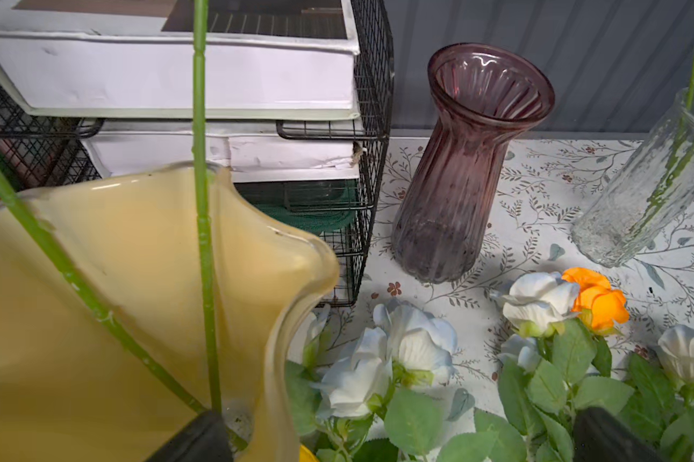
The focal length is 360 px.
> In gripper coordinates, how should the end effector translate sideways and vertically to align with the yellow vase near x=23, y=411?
14.3 cm to the left, then 3.5 cm down
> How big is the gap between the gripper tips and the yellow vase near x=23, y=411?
15.1 cm
